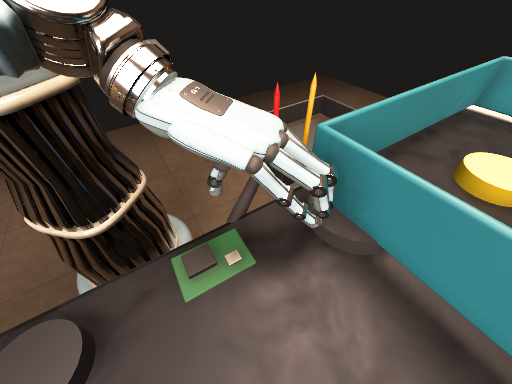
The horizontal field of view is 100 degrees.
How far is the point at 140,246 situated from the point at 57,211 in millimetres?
265

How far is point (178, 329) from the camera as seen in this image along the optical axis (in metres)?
0.218

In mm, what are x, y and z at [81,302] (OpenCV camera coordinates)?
(-192, 122, 238)

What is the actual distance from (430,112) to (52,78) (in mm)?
768

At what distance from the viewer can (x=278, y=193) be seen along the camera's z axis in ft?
0.644

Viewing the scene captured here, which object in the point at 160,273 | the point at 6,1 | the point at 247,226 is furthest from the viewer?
the point at 247,226

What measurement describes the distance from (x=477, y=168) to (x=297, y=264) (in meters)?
0.333

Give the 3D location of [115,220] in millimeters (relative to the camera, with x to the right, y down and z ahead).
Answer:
(-402, 81, 618)

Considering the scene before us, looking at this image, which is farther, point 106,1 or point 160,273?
point 160,273

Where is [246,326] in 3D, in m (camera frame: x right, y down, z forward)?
(-0.010, 0.136, 0.218)

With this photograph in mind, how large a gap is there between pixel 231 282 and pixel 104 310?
5.40 inches

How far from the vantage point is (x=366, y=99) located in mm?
2556

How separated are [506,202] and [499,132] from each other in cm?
26.2

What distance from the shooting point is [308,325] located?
0.714 feet

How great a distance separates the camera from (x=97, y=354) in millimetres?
204

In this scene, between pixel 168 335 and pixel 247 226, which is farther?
pixel 247 226

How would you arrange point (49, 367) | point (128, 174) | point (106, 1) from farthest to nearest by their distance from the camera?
point (128, 174), point (49, 367), point (106, 1)

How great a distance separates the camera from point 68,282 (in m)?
1.076

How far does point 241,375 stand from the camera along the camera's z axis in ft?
0.628

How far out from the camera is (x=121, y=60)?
16.2 centimetres

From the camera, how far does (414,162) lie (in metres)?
0.400

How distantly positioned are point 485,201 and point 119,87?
0.491m

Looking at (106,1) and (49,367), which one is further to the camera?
(49,367)
